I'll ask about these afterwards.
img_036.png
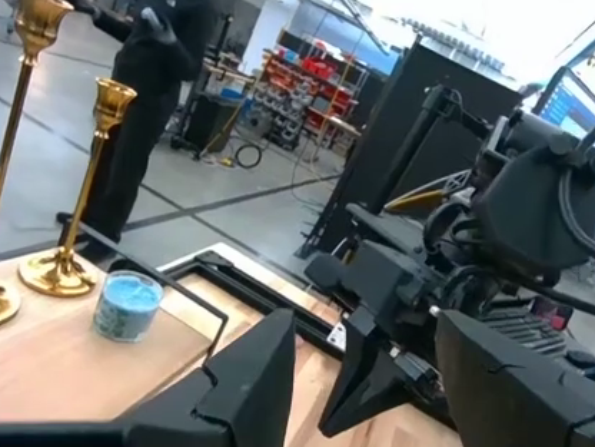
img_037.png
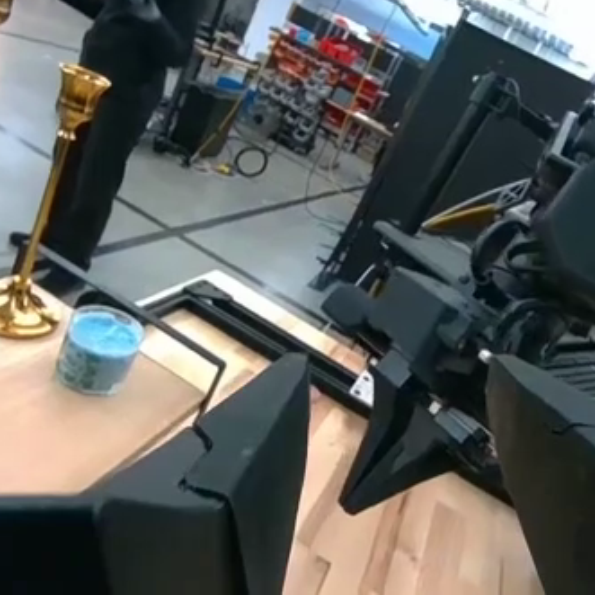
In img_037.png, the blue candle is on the left.
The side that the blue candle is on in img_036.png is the left.
